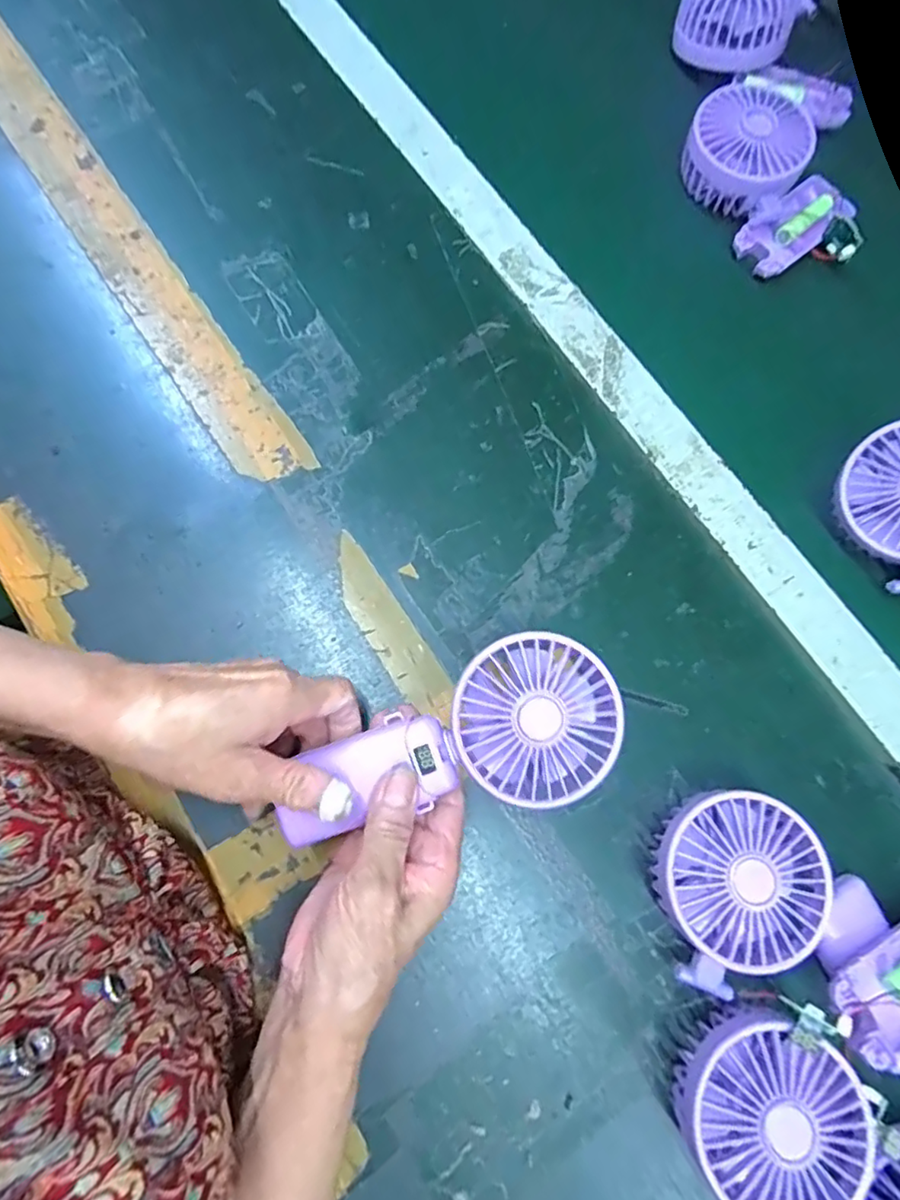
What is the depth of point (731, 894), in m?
0.311
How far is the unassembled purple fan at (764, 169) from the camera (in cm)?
44.9
